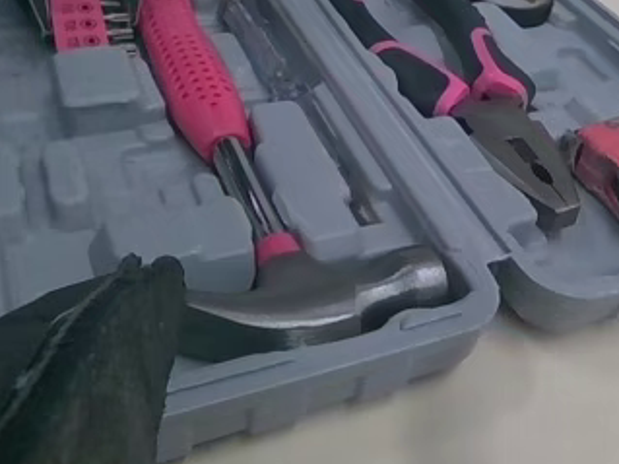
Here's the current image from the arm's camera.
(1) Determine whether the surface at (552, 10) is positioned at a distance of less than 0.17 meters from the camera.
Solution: No.
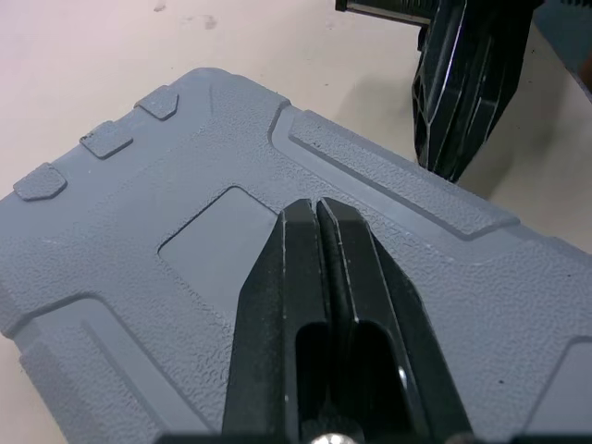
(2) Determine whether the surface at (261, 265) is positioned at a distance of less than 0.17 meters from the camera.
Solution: Yes.
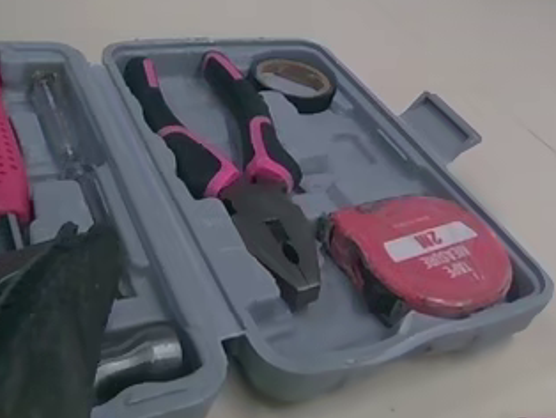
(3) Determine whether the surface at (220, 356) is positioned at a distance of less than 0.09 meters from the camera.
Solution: No.
